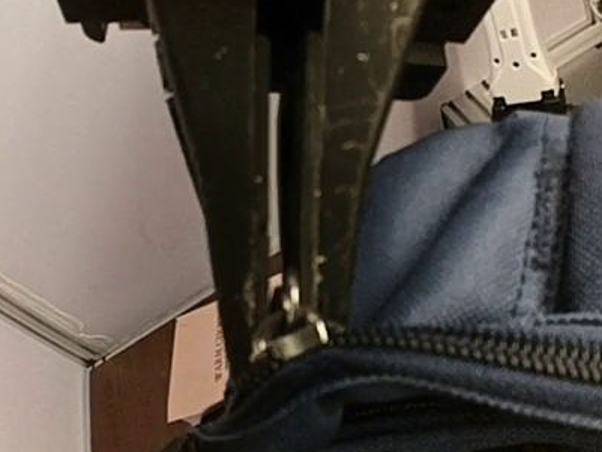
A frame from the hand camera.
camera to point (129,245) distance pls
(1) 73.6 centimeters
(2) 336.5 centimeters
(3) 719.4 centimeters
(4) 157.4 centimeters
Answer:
(1)
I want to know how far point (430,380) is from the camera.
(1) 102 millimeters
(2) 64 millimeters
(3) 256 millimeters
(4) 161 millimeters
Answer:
(2)
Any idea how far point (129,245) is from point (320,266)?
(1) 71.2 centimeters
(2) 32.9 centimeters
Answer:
(1)
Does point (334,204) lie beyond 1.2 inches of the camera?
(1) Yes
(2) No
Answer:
(1)
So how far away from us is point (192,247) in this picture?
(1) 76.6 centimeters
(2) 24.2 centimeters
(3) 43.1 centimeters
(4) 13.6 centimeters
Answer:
(1)
